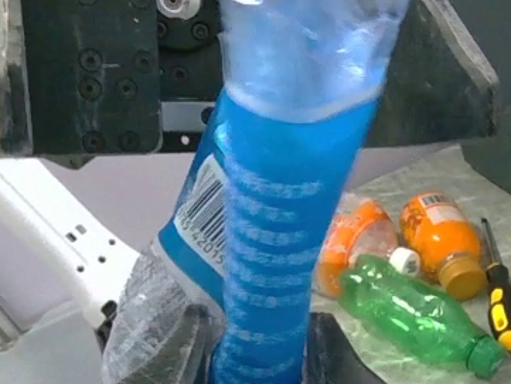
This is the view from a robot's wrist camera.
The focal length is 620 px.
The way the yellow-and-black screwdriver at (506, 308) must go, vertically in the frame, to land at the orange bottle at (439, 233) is up.
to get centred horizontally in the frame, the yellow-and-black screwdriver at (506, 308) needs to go left.
